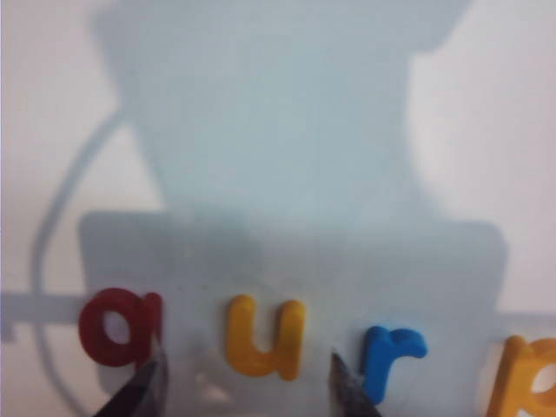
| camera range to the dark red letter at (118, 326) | 12.1 centimetres. |
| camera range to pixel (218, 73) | 10.0 centimetres. |
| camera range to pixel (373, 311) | 11.5 centimetres. |
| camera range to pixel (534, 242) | 10.7 centimetres. |
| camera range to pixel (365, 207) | 10.7 centimetres. |
